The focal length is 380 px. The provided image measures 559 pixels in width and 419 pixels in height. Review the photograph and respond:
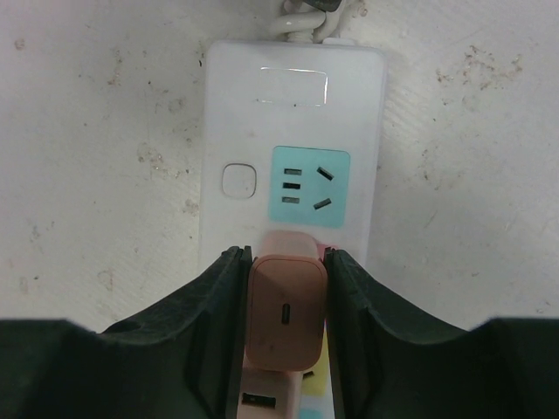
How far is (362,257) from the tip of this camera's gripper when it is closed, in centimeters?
4.3

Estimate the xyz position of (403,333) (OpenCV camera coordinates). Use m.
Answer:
(0.022, 0.022, 0.067)

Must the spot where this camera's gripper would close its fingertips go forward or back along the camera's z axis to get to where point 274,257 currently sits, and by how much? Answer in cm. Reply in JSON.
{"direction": "back", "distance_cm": 2.0}

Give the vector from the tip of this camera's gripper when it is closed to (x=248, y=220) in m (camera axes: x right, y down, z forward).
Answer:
(-0.017, -0.013, 0.027)

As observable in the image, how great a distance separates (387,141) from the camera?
18.7 centimetres

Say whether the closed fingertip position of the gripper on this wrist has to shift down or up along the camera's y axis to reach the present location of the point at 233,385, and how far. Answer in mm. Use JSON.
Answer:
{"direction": "down", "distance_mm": 34}

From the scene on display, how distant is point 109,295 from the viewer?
0.234m

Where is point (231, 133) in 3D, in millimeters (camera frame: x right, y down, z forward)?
(-21, -34, 171)

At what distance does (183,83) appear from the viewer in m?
0.203

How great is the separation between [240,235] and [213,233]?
1.3 centimetres

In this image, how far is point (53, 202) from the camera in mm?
231

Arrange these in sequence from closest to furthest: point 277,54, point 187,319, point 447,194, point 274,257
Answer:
point 187,319, point 274,257, point 277,54, point 447,194

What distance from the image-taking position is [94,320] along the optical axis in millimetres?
239

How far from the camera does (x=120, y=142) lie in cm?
21.6

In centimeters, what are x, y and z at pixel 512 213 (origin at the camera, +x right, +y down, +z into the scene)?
(11.4, 0.2, 18.0)

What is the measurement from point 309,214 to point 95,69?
0.146m

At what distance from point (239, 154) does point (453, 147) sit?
103 millimetres

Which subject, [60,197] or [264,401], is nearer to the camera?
[264,401]

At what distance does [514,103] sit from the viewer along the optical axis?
0.566 ft

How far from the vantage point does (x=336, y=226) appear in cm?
16.8

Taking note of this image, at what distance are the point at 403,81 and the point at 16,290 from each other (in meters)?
0.264

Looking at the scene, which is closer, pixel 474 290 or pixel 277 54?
pixel 277 54

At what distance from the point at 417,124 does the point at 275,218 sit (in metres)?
0.084

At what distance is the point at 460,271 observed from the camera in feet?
0.622

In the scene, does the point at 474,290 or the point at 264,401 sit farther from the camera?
the point at 474,290

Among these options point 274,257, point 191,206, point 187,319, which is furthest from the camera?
point 191,206
